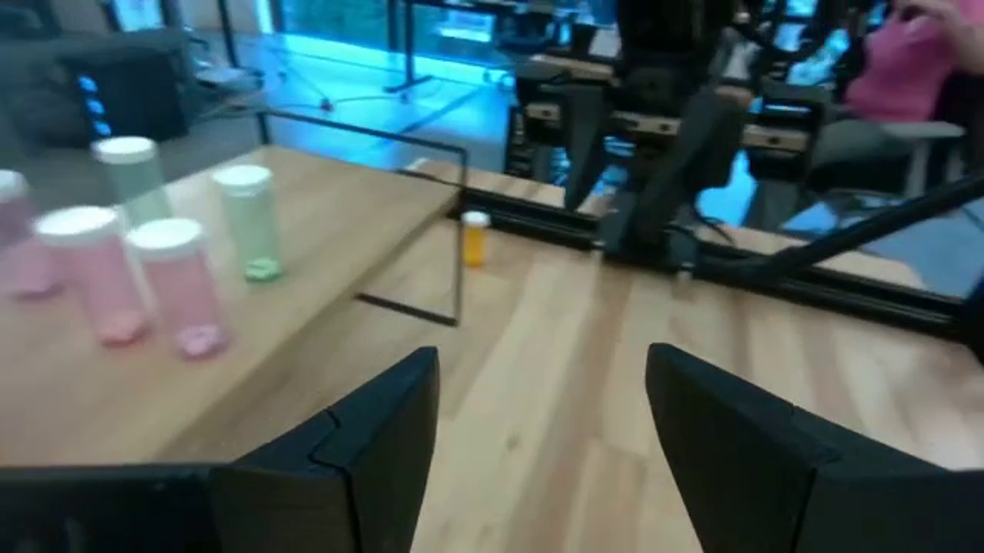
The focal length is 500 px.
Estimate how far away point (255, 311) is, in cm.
26.4
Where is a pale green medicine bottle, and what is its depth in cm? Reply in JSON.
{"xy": [243, 182], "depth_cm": 25.5}
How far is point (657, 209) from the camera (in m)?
0.265
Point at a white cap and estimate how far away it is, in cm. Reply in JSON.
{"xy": [73, 228], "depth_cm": 20.3}
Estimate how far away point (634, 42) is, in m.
0.300
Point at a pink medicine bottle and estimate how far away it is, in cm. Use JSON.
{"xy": [28, 275], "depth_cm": 24.9}
